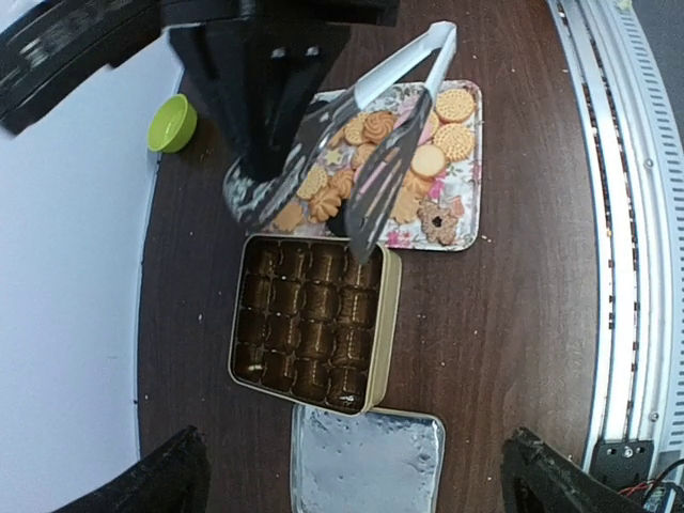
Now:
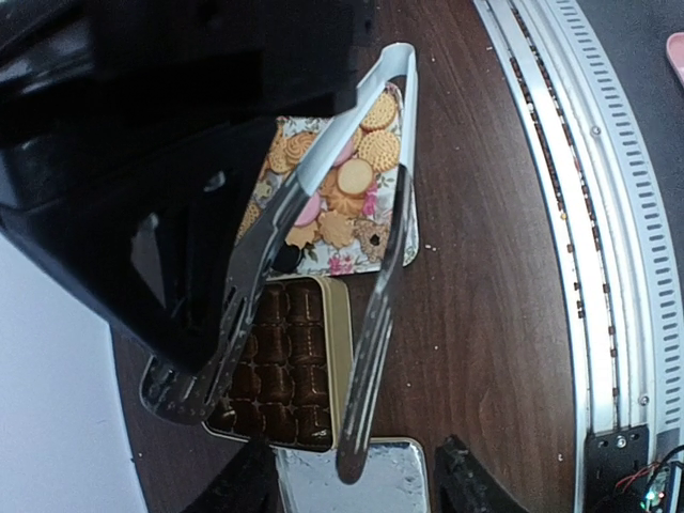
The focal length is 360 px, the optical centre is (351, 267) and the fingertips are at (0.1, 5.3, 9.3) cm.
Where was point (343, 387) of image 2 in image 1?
[384, 353]
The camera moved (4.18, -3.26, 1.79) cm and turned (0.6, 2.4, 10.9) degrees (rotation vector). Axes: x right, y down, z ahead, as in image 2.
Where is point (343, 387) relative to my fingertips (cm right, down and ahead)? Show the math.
Match in image 1: (384, 353)
Lens distortion: small
With the camera's turn undone = (384, 353) rotated by (-0.6, -2.4, -10.9) degrees = (385, 350)
Disparity in x = 385 - 343 = 42 px
Pixels from centre = 385 - 351 = 34 px
Depth = (focal length * move right - pixels from centre * move ahead) / disparity = (360 * 4.18 - 34 * 1.79) / 42 = (1504.8 - 60.86) / 42 = 1443.94 / 42 = 34.4 cm
Right of the camera ~ -0.8 cm
Down from the camera ~ 11.8 cm
Offset = (right, down, depth) - fingertips = (-0.8, 11.8, 34.4) - (0.1, 5.3, 9.3) = (-0.9, 6.5, 25.1) cm
Between the fingers? no
